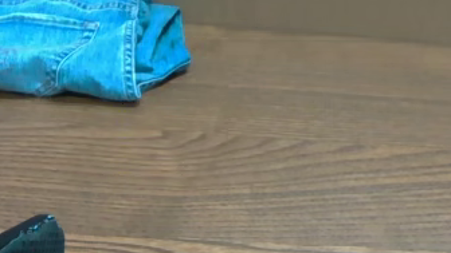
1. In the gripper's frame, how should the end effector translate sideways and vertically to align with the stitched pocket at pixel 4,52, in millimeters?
You'd move 259 mm to the left and 82 mm down.
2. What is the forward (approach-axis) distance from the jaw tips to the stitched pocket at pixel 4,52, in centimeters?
Roughly 31.9 cm ahead of the tips.
